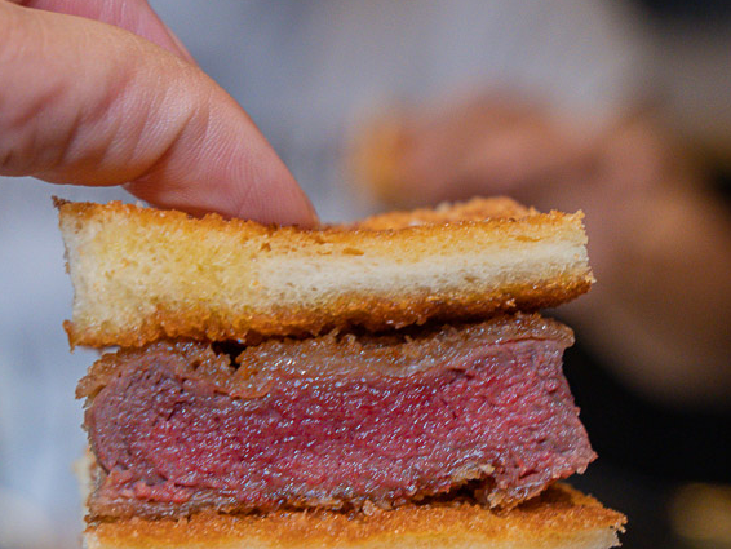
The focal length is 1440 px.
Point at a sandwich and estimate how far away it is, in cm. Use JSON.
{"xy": [332, 408], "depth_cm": 14.5}
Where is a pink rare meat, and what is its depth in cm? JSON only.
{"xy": [332, 423], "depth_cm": 14.6}
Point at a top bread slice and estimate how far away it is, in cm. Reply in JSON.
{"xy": [309, 273], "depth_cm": 13.9}
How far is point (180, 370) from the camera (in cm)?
14.2
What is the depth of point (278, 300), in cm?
14.0
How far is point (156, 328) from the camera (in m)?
0.141
